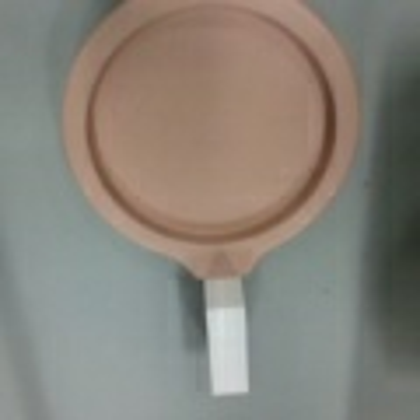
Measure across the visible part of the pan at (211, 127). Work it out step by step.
Actual size ~ 11.6 cm
Edge pixels: (89, 197), (330, 197)
Size in pixels = 330 - 89 = 241 px
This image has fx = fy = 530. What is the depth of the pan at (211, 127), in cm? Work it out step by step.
Depth = focal length * actual size / size in pixels = 530 * 11.6 / 241 = 25.5 cm
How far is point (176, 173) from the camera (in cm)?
26.2
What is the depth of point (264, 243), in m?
0.27
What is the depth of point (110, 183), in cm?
25.8
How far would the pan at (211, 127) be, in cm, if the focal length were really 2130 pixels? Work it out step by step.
Depth = focal length * actual size / size in pixels = 2130 * 11.6 / 241 = 102.5 cm
